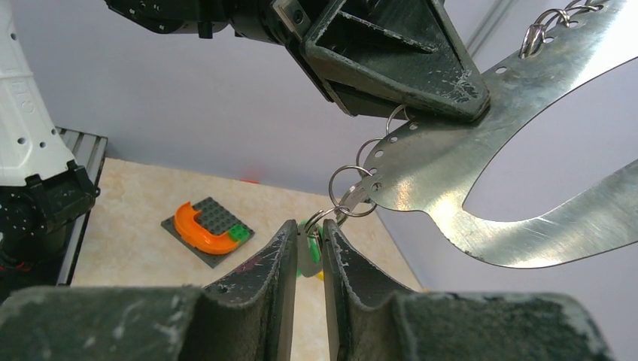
pixel [69, 273] depth estimate ... 45.1 cm.
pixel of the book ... No book in view.
the grey studded plate z distance from camera ... 64.9 cm.
